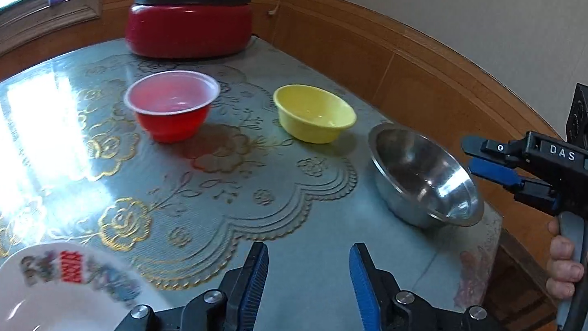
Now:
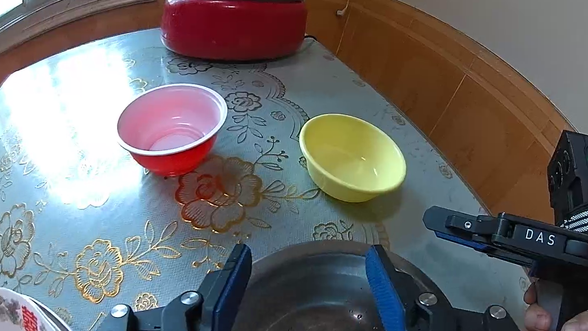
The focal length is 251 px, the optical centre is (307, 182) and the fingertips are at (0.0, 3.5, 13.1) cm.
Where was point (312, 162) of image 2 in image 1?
[289, 114]
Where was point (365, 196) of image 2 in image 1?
[331, 136]
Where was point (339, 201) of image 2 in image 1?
[310, 143]
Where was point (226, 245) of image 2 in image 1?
[236, 180]
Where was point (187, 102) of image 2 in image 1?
[180, 85]
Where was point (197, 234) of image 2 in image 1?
[209, 176]
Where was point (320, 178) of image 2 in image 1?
[297, 126]
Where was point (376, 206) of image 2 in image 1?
[338, 146]
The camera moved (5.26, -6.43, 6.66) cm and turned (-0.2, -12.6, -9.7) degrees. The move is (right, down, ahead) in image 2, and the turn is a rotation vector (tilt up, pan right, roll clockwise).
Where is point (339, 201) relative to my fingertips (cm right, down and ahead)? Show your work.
In image 1: (310, 143)
Lens distortion: small
Without the rotation = (310, 143) rotated by (0.2, 12.6, 9.7) degrees = (373, 147)
Disparity in y = 147 − 201 = -54 px
Pixels from centre = 147 − 182 = -35 px
Depth = (focal length × move down − pixels from centre × move ahead) ÷ disparity = (251 × (-6.43) − (-35) × 6.66) ÷ (-54) = (-1613.93 − (-233.1)) ÷ (-54) = -1380.83 ÷ (-54) = 25.6 cm
Right of the camera = (x − centre x) × depth ÷ focal length = (339 − 307) × 25.6 ÷ 251 = 3.3 cm
Down from the camera = (y − centre y) × depth ÷ focal length = (201 − 182) × 25.6 ÷ 251 = 1.9 cm
From the fingertips = (right, down, depth) − fingertips = (3.3, 1.9, 25.6) − (0.0, 3.5, 13.1) = (3.3, -1.6, 12.5) cm
Between the fingers? no
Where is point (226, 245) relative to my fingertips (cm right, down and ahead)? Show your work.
In image 1: (236, 180)
Lens distortion: small
Without the rotation = (236, 180) rotated by (0.2, 12.6, 9.7) degrees = (294, 172)
Disparity in y = 172 − 245 = -73 px
Pixels from centre = 172 − 182 = -10 px
Depth = (focal length × move down − pixels from centre × move ahead) ÷ disparity = (251 × (-6.43) − (-10) × 6.66) ÷ (-73) = (-1613.93 − (-66.6)) ÷ (-73) = -1547.33 ÷ (-73) = 21.2 cm
Right of the camera ≈ -7.2 cm
Down from the camera ≈ 5.6 cm
From the fingertips = (right, down, depth) − fingertips = (-7.2, 5.6, 21.2) − (0.0, 3.5, 13.1) = (-7.2, 2.1, 8.1) cm
Between the fingers? no
